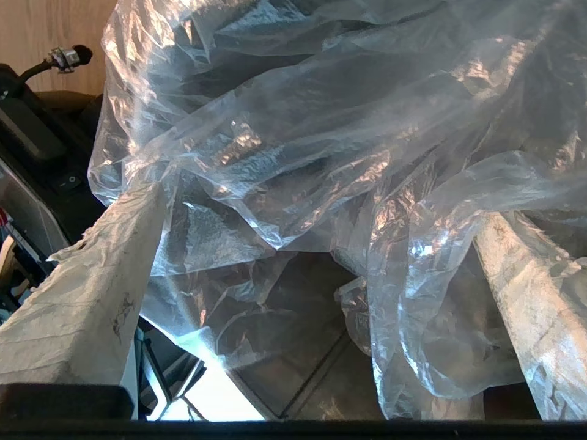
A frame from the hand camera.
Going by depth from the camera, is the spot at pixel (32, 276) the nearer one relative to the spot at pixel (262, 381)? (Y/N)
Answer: N
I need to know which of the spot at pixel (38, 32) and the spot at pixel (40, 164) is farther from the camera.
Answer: the spot at pixel (38, 32)
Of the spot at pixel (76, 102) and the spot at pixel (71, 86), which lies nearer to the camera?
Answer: the spot at pixel (76, 102)
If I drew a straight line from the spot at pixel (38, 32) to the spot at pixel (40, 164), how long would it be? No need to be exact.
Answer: 482 mm
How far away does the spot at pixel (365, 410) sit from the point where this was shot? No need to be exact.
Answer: 189 mm
